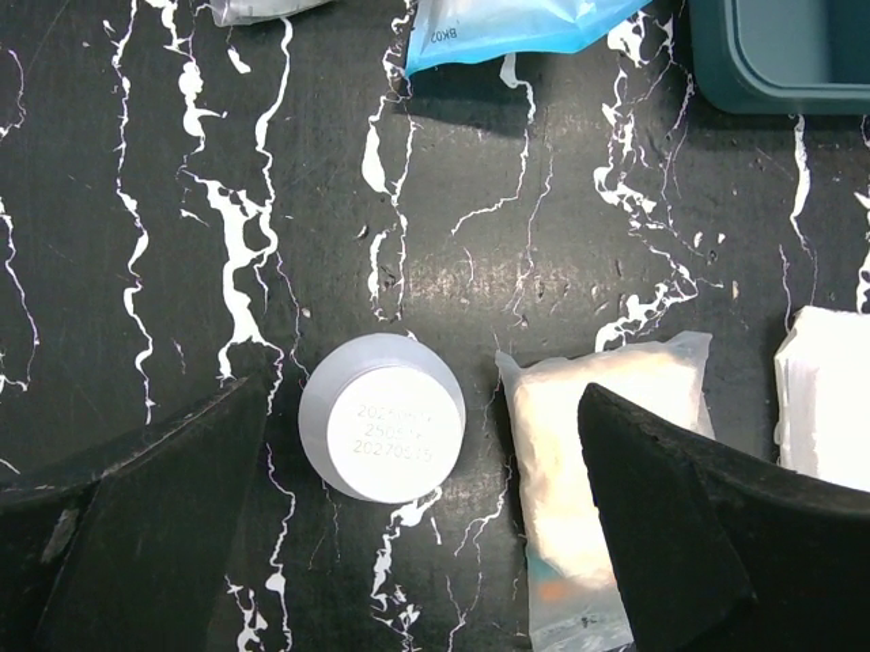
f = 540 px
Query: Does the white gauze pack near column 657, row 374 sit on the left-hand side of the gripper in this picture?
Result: No
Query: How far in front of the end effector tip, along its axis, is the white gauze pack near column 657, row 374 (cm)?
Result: Approx. 4 centimetres
